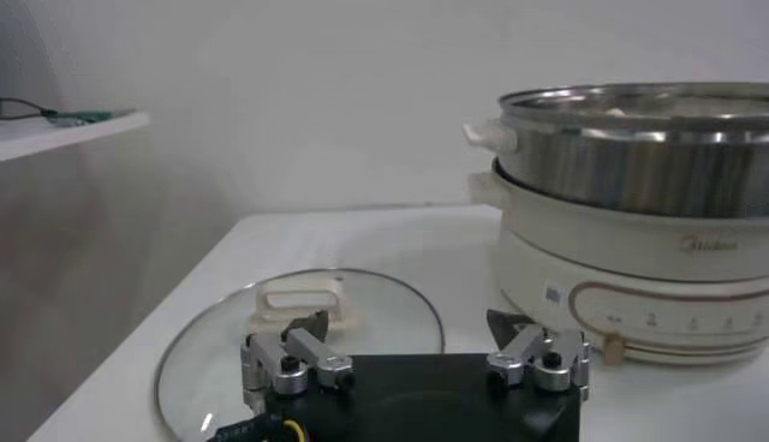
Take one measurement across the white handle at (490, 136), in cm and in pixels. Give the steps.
Physical span: about 4.8 cm
Edges: (465, 136), (516, 136)
Apparent span = 516 - 465 = 51 px
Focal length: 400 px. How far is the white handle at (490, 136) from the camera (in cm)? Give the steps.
Distance = focal length * physical span / apparent span = 400 * 4.8 / 51 = 37.6 cm
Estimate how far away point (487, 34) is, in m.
0.63
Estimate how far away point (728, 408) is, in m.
0.31
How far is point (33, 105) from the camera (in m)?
0.67
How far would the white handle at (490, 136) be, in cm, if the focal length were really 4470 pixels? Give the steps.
Distance = focal length * physical span / apparent span = 4470 * 4.8 / 51 = 420.7 cm
